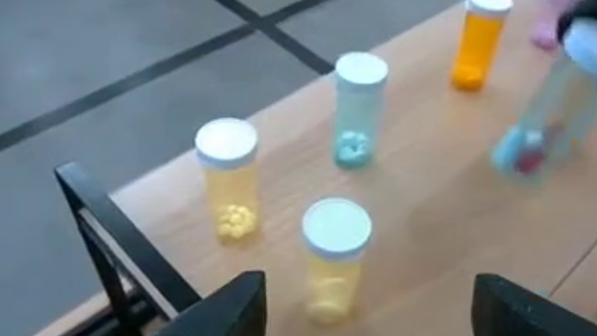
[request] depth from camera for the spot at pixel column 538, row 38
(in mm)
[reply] Around 407 mm
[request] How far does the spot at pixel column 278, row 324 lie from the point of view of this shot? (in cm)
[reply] Around 25 cm
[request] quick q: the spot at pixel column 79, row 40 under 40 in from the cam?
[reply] No
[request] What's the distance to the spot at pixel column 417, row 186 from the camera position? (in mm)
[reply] Around 309 mm
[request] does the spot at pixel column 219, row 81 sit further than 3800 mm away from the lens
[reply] No
